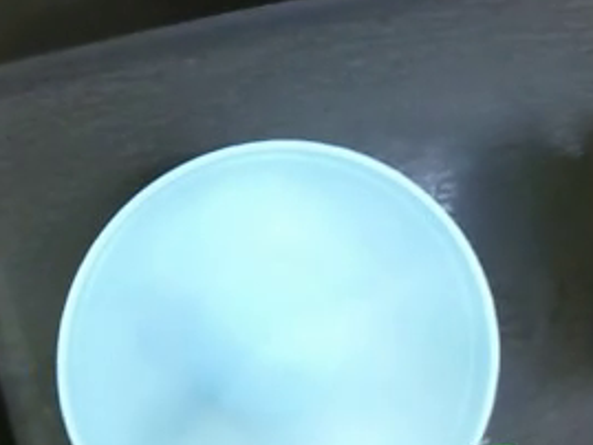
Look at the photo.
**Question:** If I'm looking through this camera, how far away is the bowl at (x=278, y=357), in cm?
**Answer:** ~23.4 cm

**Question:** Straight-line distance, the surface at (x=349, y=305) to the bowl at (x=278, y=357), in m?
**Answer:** ~0.026 m

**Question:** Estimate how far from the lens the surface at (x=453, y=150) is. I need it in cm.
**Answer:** ~26.3 cm

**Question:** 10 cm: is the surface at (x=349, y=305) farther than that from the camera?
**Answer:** Yes

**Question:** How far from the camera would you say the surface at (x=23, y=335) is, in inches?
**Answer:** ~9.1 in

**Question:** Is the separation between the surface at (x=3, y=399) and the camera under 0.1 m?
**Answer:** No

